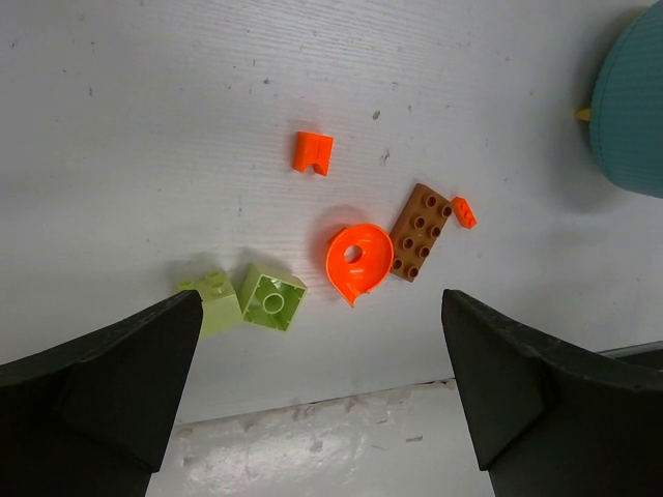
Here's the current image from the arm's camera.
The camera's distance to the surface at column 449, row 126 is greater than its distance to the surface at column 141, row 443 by 16.8 cm.
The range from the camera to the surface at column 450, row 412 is 36.5 cm.
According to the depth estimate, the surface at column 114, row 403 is 9.3 cm from the camera.
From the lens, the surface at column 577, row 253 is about 37.2 cm away.
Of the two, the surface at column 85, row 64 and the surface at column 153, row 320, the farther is the surface at column 85, row 64.
